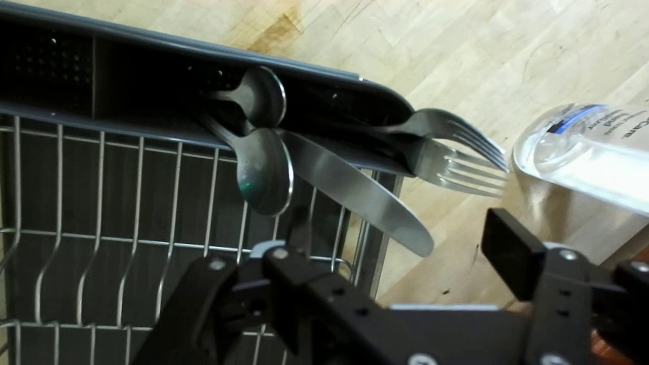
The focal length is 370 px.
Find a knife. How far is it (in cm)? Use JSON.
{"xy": [323, 169], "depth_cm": 19.2}
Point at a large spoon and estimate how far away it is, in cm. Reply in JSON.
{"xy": [264, 166], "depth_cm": 18.2}
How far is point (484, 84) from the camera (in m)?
0.399
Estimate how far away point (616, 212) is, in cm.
46.8
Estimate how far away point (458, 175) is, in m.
0.231
